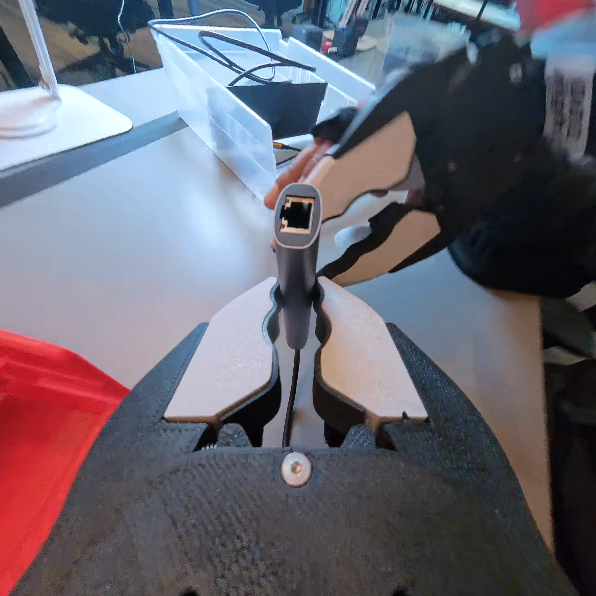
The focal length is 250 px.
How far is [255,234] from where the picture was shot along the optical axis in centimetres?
29.6

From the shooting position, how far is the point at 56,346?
0.10 meters

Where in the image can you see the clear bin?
(238,142)

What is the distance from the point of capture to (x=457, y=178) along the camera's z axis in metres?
0.14

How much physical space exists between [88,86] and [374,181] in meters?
0.56

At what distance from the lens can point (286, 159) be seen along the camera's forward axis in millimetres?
396

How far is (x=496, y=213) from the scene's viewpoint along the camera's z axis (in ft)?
0.99

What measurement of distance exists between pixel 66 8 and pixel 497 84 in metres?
2.50

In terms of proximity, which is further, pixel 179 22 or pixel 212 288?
pixel 179 22

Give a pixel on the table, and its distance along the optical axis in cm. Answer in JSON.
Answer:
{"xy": [129, 241], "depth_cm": 25.9}

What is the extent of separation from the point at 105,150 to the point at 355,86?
1.176 feet

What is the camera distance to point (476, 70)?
11.2 cm

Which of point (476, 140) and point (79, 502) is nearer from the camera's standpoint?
point (79, 502)

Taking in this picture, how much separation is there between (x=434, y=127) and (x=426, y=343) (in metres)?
0.19

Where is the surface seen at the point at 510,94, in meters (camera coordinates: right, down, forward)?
(0.103, -0.098, 0.121)

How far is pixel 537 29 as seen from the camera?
0.456 ft

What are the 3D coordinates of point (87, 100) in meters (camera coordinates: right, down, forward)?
(-0.324, -0.304, 0.385)

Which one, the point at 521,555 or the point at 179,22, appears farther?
the point at 179,22

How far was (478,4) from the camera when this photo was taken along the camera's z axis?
1890 millimetres
